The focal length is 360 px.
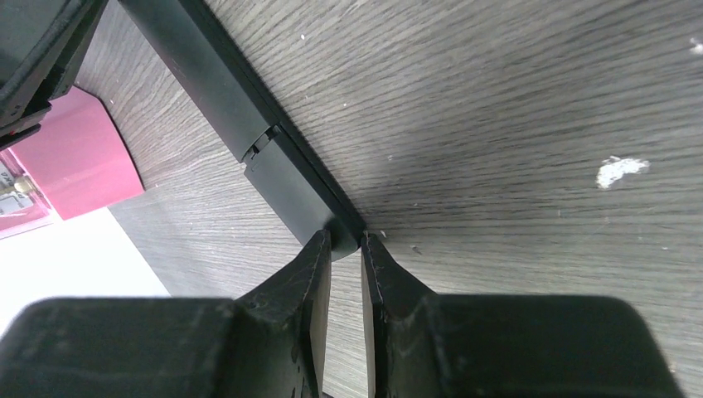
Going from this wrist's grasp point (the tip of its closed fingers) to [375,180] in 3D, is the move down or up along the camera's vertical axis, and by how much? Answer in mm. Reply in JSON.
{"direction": "up", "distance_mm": 24}

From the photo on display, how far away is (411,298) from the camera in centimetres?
8.0

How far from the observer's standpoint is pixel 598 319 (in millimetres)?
33

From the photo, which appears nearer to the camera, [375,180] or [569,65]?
[569,65]

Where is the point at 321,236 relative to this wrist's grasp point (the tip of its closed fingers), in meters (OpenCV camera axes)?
(-0.009, -0.003, -0.015)

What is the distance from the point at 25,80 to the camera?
0.425 ft

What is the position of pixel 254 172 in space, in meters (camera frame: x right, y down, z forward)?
(-0.043, -0.012, 0.157)

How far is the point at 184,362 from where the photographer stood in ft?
0.100

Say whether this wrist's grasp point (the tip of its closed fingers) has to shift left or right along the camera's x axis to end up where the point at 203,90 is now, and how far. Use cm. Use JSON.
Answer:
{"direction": "left", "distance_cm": 6.1}

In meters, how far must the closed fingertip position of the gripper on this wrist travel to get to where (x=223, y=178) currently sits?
0.103

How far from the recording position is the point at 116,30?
19.9 centimetres

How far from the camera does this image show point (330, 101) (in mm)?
126

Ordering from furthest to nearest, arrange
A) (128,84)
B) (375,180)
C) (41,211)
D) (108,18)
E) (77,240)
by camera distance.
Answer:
(77,240), (41,211), (128,84), (108,18), (375,180)

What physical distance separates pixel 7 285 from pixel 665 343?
0.685 meters

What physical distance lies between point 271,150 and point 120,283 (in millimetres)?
581

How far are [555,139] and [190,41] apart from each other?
136 mm

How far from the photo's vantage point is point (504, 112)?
0.090 metres

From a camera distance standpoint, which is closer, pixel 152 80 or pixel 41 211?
pixel 152 80

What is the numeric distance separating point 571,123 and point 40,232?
0.659 meters

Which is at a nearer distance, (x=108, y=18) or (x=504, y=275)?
(x=504, y=275)

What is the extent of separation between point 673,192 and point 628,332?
0.064 metres

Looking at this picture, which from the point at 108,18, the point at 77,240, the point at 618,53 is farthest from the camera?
the point at 77,240

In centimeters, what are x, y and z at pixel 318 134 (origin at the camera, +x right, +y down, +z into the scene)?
(-1.3, -2.5, 13.9)

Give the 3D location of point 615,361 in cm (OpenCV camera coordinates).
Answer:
(2.3, 1.4, 3.1)

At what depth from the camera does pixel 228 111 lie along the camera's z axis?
0.488 ft

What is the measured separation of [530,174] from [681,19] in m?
0.042

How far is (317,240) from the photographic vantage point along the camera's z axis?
0.130 m
